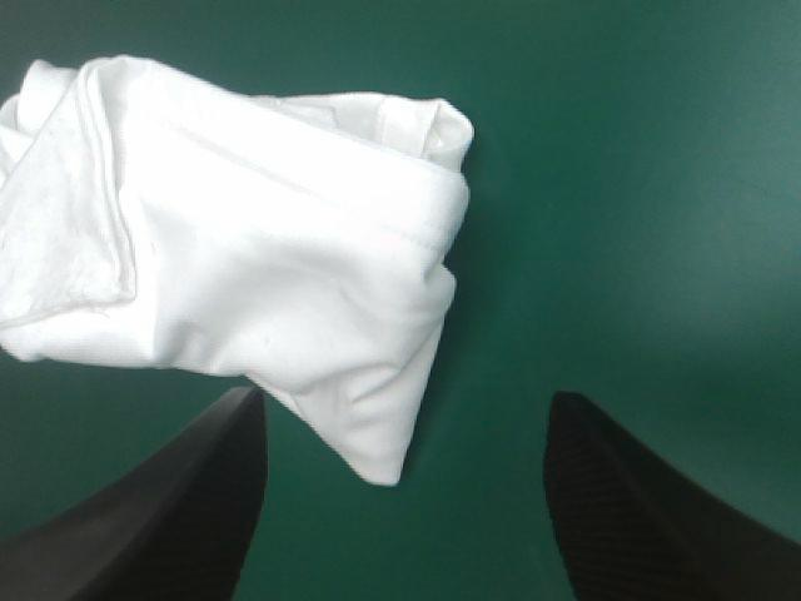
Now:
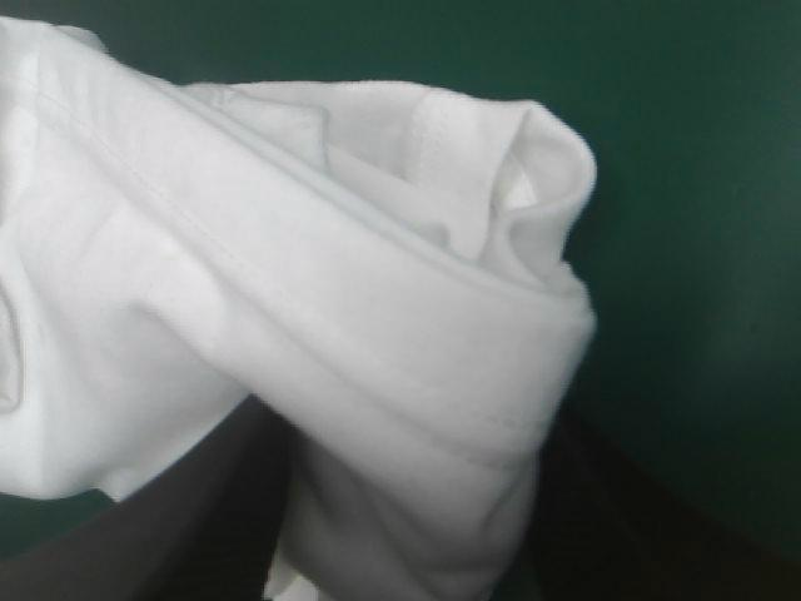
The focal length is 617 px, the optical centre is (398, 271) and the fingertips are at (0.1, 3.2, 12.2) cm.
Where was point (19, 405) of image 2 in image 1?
[136, 295]
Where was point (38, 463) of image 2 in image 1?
[150, 333]
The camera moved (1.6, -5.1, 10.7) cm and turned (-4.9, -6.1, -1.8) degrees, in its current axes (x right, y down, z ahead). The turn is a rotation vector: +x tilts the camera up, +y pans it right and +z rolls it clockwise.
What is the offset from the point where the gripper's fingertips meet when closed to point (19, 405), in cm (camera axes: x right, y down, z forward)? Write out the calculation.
Same point in image 1: (136, 295)
Lens distortion: small
Corrected for the turn = (136, 295) rotated by (4.9, 6.1, 1.8) degrees = (211, 235)
Disparity in x = 211 - 19 = 192 px
Pixels from centre = 211 - 398 = -187 px
Depth = (focal length * move right - pixels from centre * move ahead) / disparity = (617 * 1.6 - (-187) * 10.7) / 192 = (987.2 - (-2000.9)) / 192 = 2988.1 / 192 = 15.6 cm
Right of the camera = (x - centre x) * depth / focal length = (19 - 398) * 15.6 / 617 = -9.6 cm
Down from the camera = (y - centre y) * depth / focal length = (405 - 271) * 15.6 / 617 = 3.4 cm
Offset = (right, down, depth) - fingertips = (-9.6, 3.4, 15.6) - (0.1, 3.2, 12.2) = (-9.7, 0.2, 3.4) cm
Between the fingers? no
